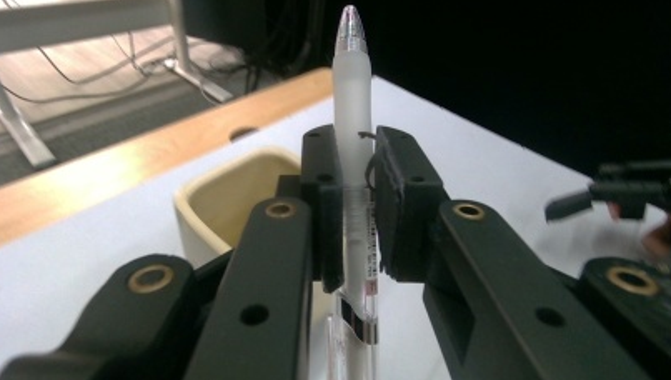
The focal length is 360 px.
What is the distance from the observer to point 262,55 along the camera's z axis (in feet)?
6.08

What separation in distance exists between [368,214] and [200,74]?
2.02 meters

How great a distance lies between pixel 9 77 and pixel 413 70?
5.908 feet

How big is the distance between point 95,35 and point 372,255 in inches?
71.59

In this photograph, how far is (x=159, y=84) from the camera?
1775 mm

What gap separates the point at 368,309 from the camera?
0.10 metres

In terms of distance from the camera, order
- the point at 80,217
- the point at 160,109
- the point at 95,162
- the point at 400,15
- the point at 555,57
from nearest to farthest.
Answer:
the point at 80,217 < the point at 95,162 < the point at 555,57 < the point at 400,15 < the point at 160,109

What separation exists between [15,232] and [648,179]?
0.55 meters

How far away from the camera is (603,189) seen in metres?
0.32

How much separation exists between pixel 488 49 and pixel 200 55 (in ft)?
5.37

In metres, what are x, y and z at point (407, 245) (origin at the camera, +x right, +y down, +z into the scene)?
(0.017, 0.013, 0.086)

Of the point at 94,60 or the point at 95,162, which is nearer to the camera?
the point at 95,162

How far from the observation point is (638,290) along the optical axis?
0.06 m

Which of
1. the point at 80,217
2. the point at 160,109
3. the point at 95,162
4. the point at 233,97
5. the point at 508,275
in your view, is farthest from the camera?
the point at 233,97

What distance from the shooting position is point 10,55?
1758 millimetres

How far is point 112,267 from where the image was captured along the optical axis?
274 millimetres

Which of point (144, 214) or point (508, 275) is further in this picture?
point (144, 214)

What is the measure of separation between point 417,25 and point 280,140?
91.7cm

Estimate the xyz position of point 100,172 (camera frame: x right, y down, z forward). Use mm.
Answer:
(-249, -19, 376)

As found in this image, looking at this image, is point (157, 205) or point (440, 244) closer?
point (440, 244)

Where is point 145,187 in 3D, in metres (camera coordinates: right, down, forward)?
(-0.182, -0.002, 0.342)

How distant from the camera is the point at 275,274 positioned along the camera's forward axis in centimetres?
6.1

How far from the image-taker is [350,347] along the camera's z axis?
95mm
